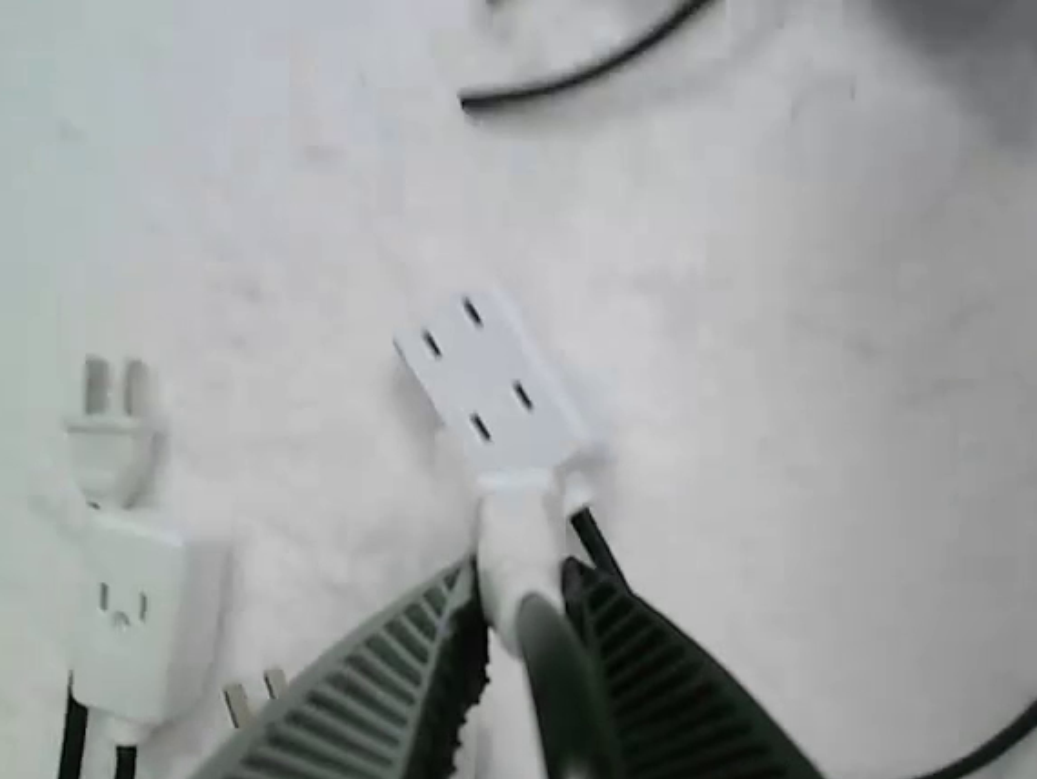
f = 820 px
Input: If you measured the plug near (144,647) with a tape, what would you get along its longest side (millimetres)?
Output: 60 millimetres
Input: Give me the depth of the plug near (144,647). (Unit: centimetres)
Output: 21.1 centimetres
